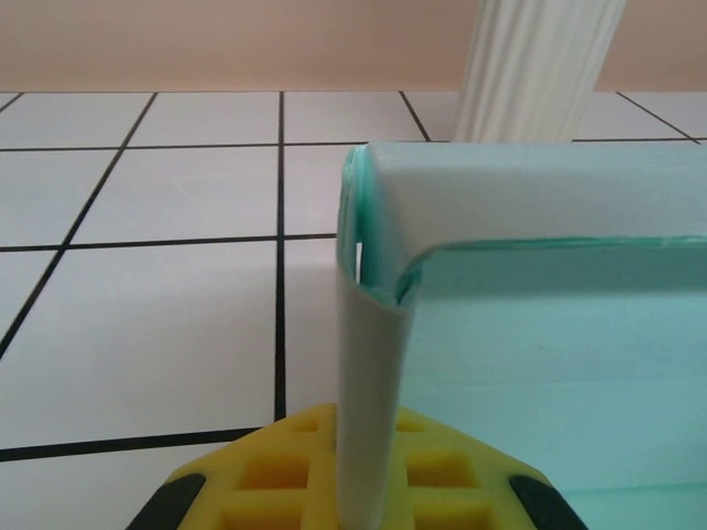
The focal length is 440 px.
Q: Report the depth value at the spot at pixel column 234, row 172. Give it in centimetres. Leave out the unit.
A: 25.7
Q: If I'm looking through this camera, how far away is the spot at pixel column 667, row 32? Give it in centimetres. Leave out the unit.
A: 39.9
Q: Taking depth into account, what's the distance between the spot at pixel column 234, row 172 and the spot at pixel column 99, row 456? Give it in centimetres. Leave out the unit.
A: 17.1
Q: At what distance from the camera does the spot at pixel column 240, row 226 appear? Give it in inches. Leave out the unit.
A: 8.5
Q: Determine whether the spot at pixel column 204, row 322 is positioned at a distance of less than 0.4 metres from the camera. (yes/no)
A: Yes.
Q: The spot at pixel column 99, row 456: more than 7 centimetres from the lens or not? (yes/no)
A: Yes.
